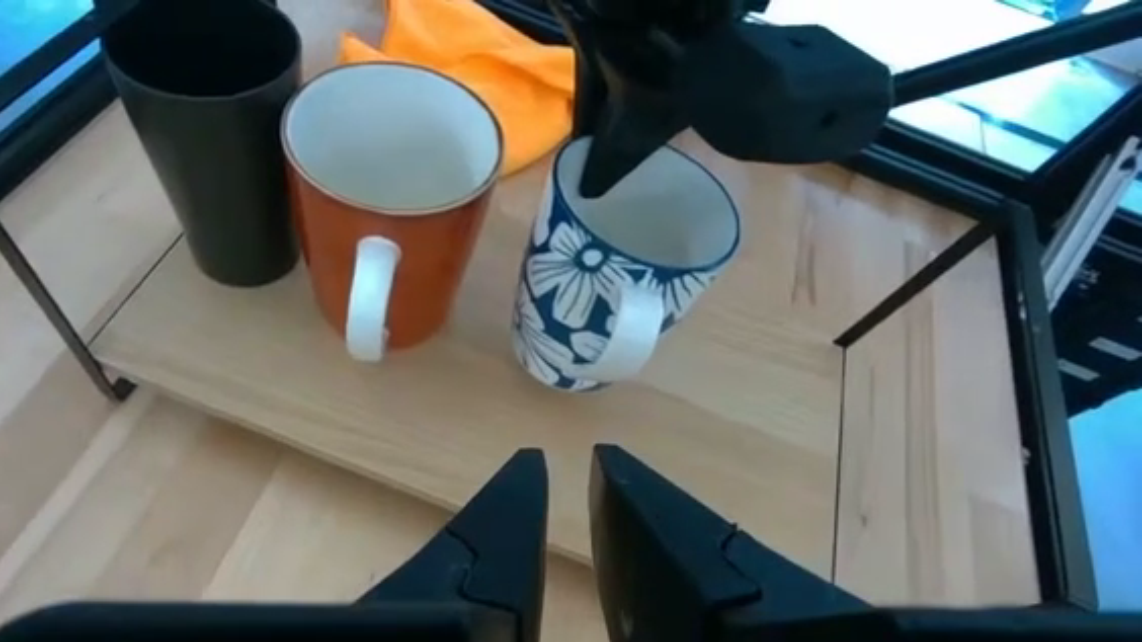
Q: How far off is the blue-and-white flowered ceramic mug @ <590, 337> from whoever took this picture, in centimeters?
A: 29.1 cm, roughly.
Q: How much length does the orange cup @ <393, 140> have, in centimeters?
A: I'd put the orange cup @ <393, 140> at 13.6 cm.
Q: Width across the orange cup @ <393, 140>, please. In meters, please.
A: 0.085 m or so.
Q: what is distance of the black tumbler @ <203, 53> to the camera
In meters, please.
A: Its depth is about 0.297 m.
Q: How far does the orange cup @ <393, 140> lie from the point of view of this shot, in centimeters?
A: Close to 31.2 cm.
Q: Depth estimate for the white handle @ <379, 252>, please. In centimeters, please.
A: The camera is 26.4 cm from the white handle @ <379, 252>.
